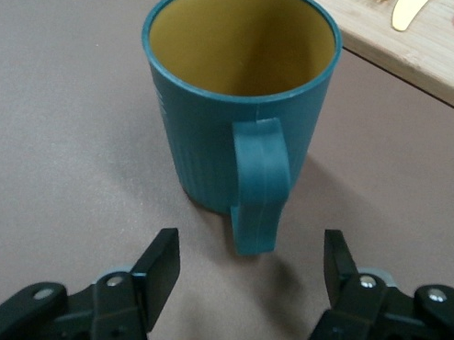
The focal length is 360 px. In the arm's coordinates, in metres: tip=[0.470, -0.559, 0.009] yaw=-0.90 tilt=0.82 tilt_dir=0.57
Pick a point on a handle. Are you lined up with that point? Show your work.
Handle: pixel (258, 140)
Going straight down, the gripper lands at: (250, 258)
Error right in the image ≈ 0.000 m
Error up in the image ≈ 0.016 m
Image right, in the arm's axes = (cos(yaw), sin(yaw)) = (cos(-0.90), sin(-0.90)) = (0.622, -0.783)
Image up, in the arm's axes = (-sin(yaw), cos(yaw)) = (0.783, 0.622)
Move = error right × image right + error up × image up = 0.000 × (0.622, -0.783) + 0.016 × (0.783, 0.622) = (0.013, 0.010) m
Goal = tip + move = (0.470, -0.559) + (0.013, 0.010) = (0.483, -0.549) m
Distance to move = √(0.013² + 0.010²) = 0.016 m
Lined up (within 0.02 m)? 0.016 < 0.02, so yes
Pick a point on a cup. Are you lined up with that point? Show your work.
Cup: pixel (243, 52)
Going straight down, the gripper lands at: (250, 258)
Error right in the image ≈ -0.008 m
Error up in the image ≈ 0.102 m
Image right, in the arm's axes = (cos(yaw), sin(yaw)) = (cos(-0.90), sin(-0.90)) = (0.622, -0.783)
Image up, in the arm's axes = (-sin(yaw), cos(yaw)) = (0.783, 0.622)
Move = error right × image right + error up × image up = -0.008 × (0.622, -0.783) + 0.102 × (0.783, 0.622) = (0.075, 0.070) m
Goal = tip + move = (0.470, -0.559) + (0.075, 0.070) = (0.545, -0.489) m
Distance to move = √(0.075² + 0.070²) = 0.103 m
Lined up (within 0.02 m)? 0.103 ≥ 0.02, so no
